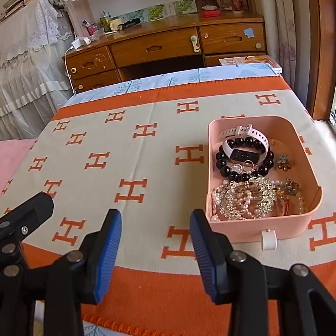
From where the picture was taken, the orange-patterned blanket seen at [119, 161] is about 14.8 inches away.
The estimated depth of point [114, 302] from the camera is 8.1 inches.
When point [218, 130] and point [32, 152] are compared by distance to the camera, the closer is point [218, 130].
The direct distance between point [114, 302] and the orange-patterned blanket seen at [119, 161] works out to 9.4 inches.
